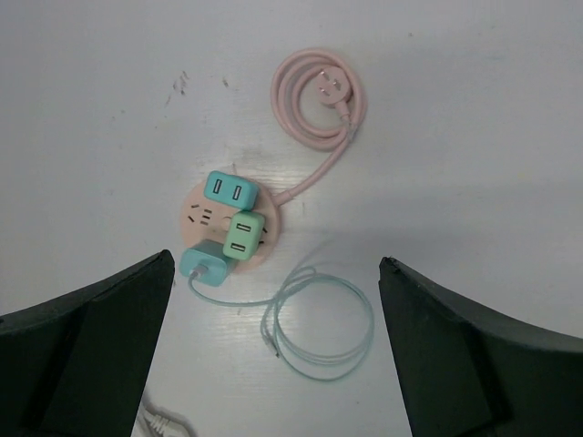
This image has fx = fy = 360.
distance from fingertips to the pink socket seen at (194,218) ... 23.3 centimetres
